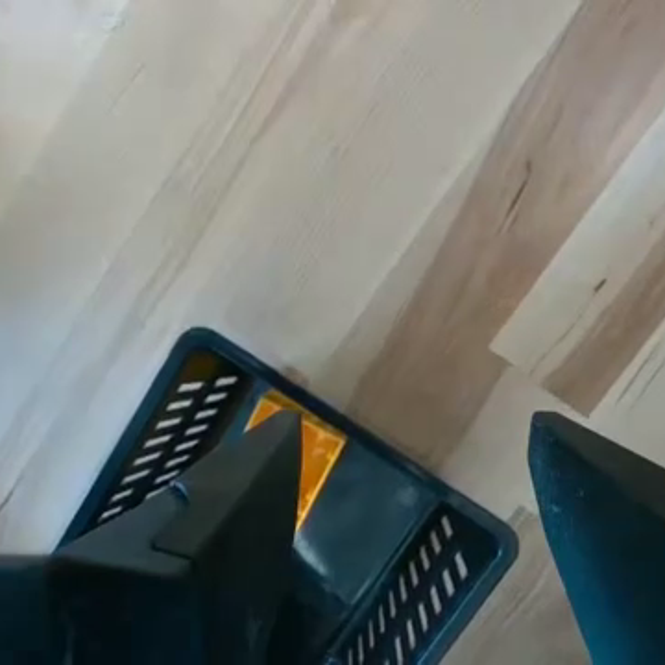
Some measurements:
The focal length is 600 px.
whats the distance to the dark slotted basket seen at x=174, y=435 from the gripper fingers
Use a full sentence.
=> The distance from the fingertips to the dark slotted basket seen at x=174, y=435 is 4.7 inches.
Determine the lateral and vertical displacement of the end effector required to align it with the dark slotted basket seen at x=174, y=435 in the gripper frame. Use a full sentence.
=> In the end effector's frame, pointing the fingers straight at the dark slotted basket seen at x=174, y=435 calls for a shift of 3.0 inches left and 1.7 inches down.
